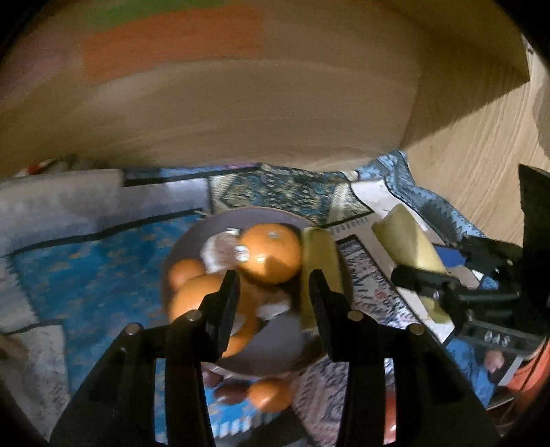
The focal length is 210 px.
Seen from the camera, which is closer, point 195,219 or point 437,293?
point 437,293

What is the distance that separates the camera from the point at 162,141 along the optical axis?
21.4 cm

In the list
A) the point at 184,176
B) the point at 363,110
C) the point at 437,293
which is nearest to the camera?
the point at 437,293

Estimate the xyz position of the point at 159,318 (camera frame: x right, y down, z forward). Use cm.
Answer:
(-11.2, 9.4, 16.7)

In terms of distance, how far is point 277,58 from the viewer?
0.193 metres

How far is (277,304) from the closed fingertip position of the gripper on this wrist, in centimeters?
6.2

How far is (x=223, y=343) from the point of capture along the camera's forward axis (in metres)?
0.072

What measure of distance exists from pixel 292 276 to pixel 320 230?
0.058m

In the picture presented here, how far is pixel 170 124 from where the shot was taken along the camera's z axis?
0.205 m

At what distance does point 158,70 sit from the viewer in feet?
0.503

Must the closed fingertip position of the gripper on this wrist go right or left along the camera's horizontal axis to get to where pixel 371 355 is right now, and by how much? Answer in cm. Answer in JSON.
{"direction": "right", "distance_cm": 3.1}

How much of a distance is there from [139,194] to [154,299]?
4.50 inches

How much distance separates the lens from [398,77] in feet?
0.825

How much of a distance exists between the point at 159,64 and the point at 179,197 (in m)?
0.165

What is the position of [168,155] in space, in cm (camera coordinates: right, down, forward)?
(-13.2, -8.2, 23.0)

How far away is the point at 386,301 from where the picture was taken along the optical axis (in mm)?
204

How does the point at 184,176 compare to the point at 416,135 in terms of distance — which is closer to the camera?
the point at 184,176

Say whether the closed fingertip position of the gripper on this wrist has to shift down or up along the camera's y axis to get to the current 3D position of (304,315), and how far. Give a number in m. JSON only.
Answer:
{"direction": "down", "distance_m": 0.041}

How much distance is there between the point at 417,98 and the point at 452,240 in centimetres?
27.8

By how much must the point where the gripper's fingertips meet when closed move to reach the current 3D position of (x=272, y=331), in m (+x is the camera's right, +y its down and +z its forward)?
(-0.002, 0.066, 0.043)

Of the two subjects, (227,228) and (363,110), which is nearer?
(227,228)

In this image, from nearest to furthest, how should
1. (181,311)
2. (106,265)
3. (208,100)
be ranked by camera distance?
(181,311), (106,265), (208,100)

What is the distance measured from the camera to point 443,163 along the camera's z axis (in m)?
0.284

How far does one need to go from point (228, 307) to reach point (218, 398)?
0.363 feet

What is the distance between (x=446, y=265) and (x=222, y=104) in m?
0.280

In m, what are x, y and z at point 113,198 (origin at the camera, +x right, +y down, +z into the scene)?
(-0.157, -0.022, 0.161)

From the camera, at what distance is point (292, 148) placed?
0.295 metres
